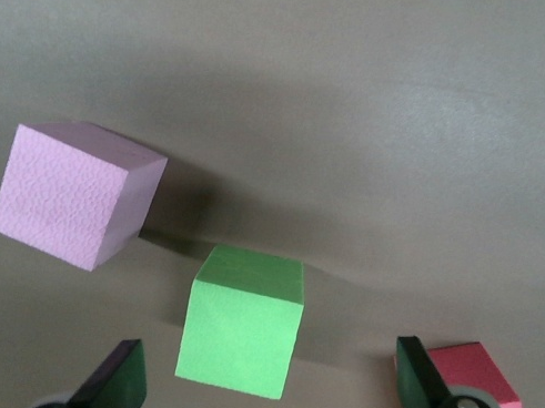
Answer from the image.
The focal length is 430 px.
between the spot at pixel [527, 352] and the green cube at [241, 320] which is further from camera The spot at pixel [527, 352].
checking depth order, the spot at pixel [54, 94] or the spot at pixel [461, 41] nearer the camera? The spot at pixel [461, 41].
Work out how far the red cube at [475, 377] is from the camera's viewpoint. Approx. 25.2 centimetres.
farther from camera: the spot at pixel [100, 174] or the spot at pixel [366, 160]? The spot at pixel [366, 160].
